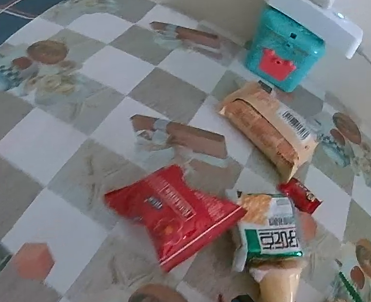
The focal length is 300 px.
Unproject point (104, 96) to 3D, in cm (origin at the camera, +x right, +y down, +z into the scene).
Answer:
(-7.8, -5.5, 28.3)

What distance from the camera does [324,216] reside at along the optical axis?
278 millimetres

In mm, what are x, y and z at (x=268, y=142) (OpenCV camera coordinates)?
(79, -11, 276)

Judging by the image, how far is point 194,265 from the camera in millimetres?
217

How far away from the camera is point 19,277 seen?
0.175 metres

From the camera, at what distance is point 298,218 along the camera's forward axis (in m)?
0.245

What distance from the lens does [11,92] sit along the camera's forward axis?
0.262 meters

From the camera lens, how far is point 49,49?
307 millimetres

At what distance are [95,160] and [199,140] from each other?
99 mm

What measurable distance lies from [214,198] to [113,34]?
0.248 m

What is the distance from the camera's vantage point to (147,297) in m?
0.194

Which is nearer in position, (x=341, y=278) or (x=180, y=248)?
(x=180, y=248)

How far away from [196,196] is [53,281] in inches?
4.72

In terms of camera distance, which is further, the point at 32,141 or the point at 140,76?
the point at 140,76

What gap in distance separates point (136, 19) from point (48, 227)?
29.6cm

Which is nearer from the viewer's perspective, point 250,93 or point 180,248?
point 180,248

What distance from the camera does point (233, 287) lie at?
21.6 cm

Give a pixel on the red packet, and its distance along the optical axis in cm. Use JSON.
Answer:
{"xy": [173, 216], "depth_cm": 18.8}
